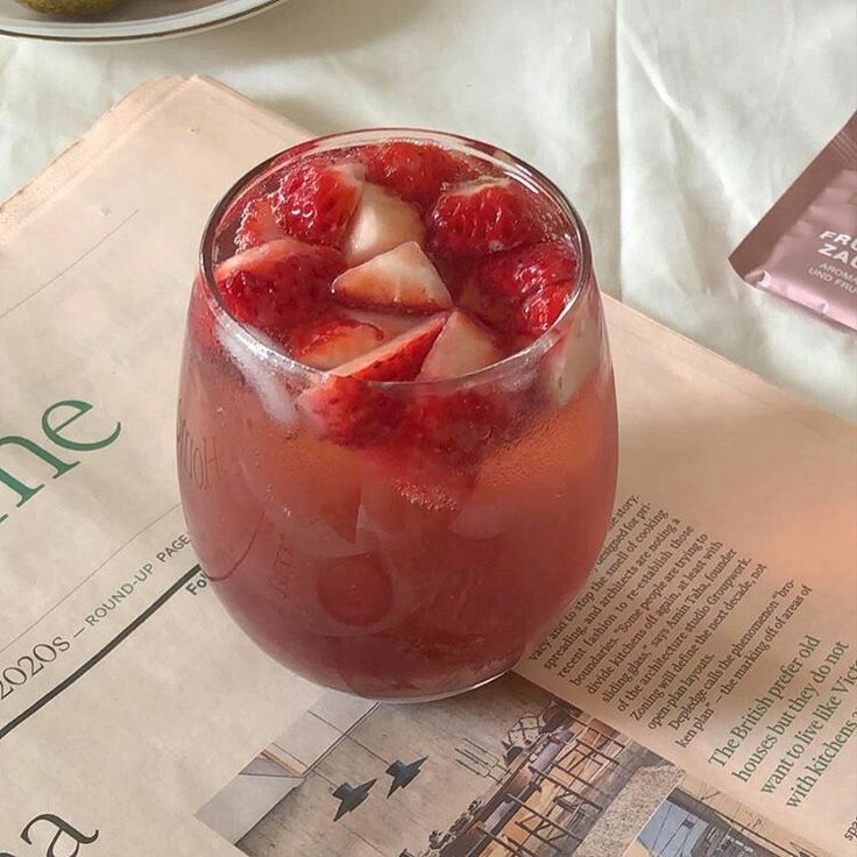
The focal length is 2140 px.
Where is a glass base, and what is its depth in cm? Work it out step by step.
Pixel: (429, 696)
Edges: (340, 692), (508, 671)
Span in the image = √((508 − 340)² + (692 − 671)²) = 169 px
Real span ≈ 3.4 cm
Distance = focal length × real span ÷ span in the image = 2140 × 3.4 ÷ 169 = 43.1 cm
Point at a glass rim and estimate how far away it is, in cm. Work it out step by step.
Pixel: (383, 136)
Edges: (202, 241), (589, 262)
Span in the image = √((589 − 202)² + (262 − 241)²) = 388 px
Real span ≈ 7.2 cm
Distance = focal length × real span ÷ span in the image = 2140 × 7.2 ÷ 388 = 39.7 cm
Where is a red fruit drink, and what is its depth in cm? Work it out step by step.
Pixel: (397, 410)
Edges: (392, 135), (402, 699)
Span in the image = √((402 − 392)² + (699 − 135)²) = 564 px
Real span ≈ 10.2 cm
Distance = focal length × real span ÷ span in the image = 2140 × 10.2 ÷ 564 = 38.7 cm
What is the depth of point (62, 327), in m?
0.50
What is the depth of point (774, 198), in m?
0.54
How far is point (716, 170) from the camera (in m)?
0.55
